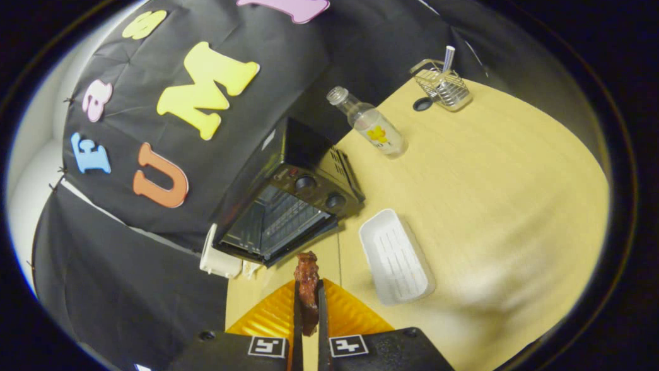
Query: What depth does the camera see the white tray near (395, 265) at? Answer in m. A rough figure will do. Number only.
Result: 0.28
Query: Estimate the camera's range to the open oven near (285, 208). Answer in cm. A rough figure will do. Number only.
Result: 53
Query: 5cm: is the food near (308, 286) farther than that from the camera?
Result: Yes
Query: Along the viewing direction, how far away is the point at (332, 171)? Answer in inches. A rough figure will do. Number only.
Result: 15
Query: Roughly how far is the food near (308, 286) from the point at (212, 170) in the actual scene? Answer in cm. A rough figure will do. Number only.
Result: 73
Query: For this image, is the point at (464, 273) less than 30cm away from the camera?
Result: Yes
